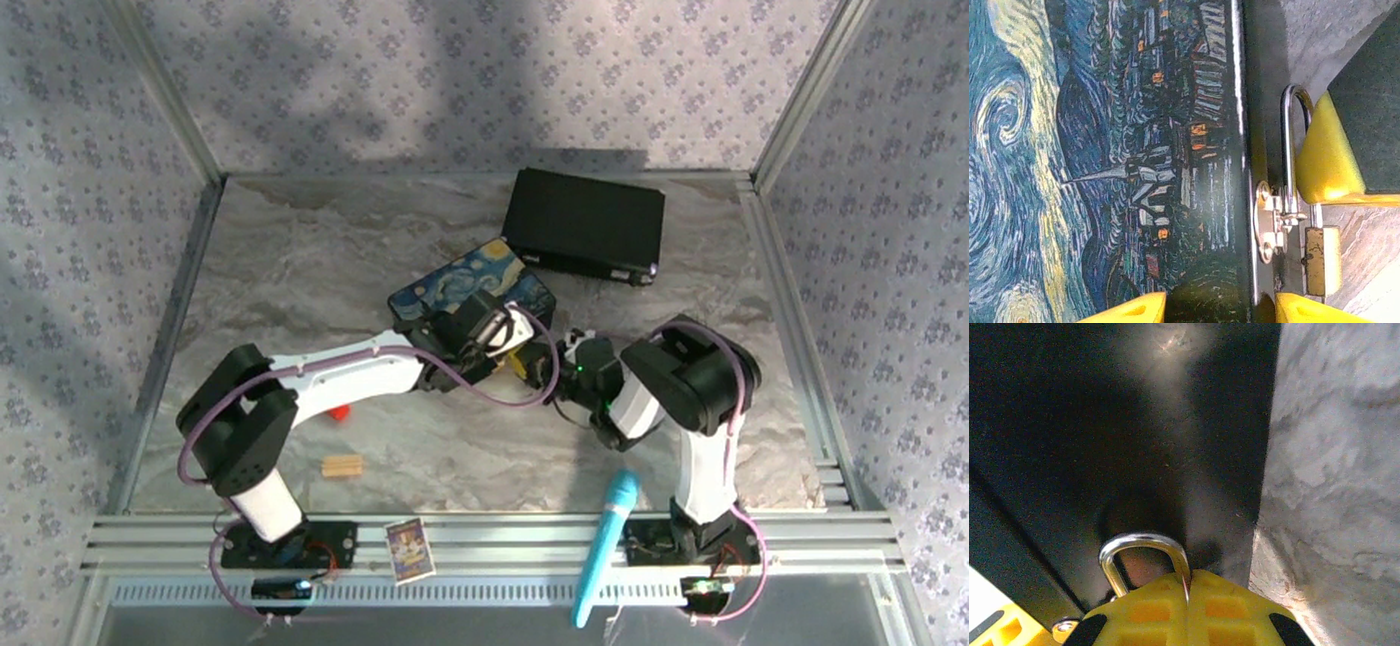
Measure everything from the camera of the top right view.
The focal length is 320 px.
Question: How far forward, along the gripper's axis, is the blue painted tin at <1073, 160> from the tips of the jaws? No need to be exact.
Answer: 37 mm.

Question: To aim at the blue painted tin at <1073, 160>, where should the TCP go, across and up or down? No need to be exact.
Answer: Left 51 mm; up 33 mm.

